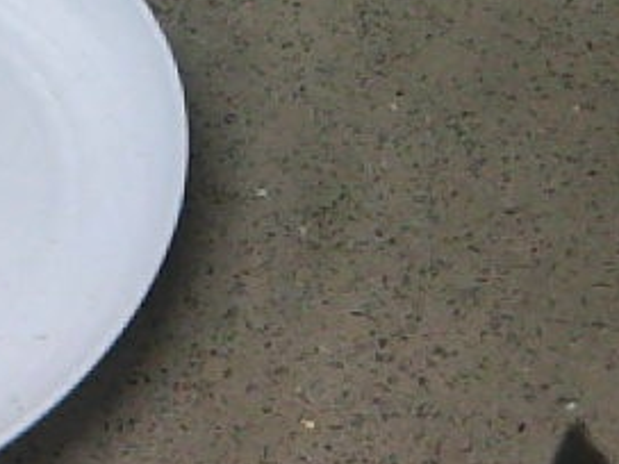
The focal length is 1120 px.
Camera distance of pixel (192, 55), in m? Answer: 0.356 meters
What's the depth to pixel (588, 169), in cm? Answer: 34.6 centimeters
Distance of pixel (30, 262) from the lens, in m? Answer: 0.299 meters
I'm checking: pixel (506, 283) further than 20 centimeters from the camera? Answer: yes
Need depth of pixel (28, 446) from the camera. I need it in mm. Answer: 274 millimeters
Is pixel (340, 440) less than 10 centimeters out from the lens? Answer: no
